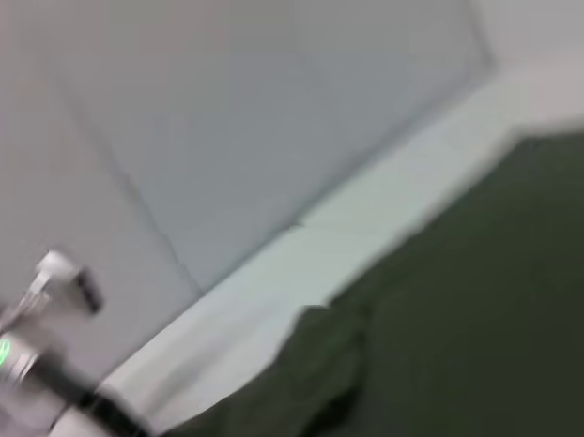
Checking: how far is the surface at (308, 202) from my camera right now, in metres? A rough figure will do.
I'd say 1.04 m.

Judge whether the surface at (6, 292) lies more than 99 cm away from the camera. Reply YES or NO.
NO

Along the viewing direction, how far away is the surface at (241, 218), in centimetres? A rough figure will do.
That's 97 cm.

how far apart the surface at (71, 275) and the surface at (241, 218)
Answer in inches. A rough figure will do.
My estimate is 16 in.

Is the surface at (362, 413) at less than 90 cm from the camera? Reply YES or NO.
YES

